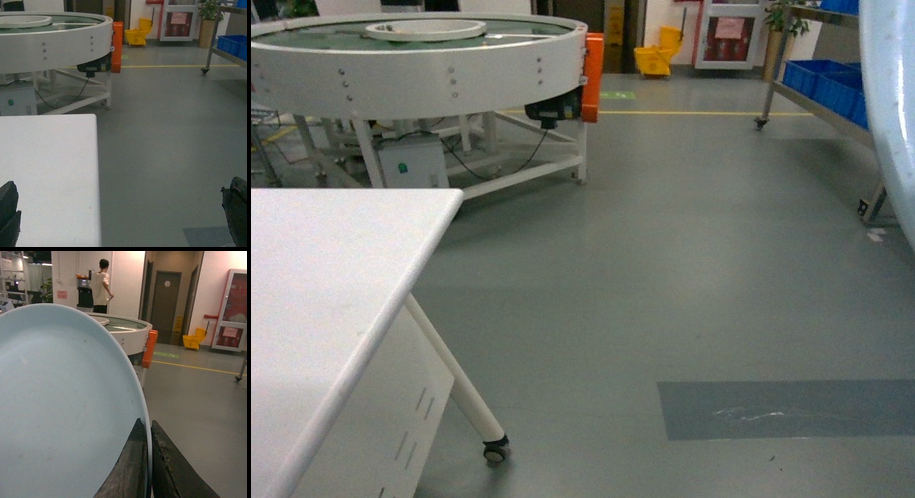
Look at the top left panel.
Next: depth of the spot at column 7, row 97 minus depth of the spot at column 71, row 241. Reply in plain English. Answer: By about 1280 millimetres.
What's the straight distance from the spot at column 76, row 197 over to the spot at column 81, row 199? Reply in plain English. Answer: Around 11 millimetres, point to point.
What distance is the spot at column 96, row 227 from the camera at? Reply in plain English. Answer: Its depth is about 371 millimetres.
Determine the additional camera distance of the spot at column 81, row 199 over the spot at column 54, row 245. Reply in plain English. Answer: About 84 millimetres further away.
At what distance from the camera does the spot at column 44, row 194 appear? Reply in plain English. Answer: That's 436 millimetres.
